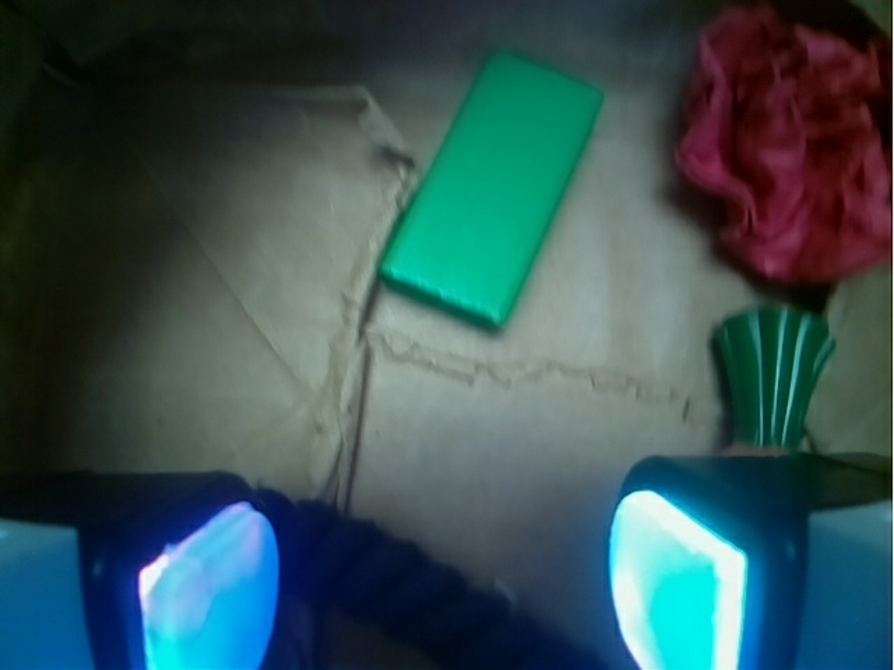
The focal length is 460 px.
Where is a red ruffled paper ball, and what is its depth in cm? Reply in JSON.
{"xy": [780, 140], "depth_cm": 8.6}
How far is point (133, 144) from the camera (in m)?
0.114
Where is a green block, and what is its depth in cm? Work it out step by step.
Location: (470, 233)
Endpoints: (435, 160), (553, 213)
Apparent size = √((553 − 435)² + (213 − 160)²) = 129 px
Physical size ≈ 2.8 cm
Depth = focal length × physical size ÷ apparent size = 460 × 2.8 ÷ 129 = 10.0 cm
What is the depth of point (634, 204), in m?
0.111
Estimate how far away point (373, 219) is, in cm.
10.8
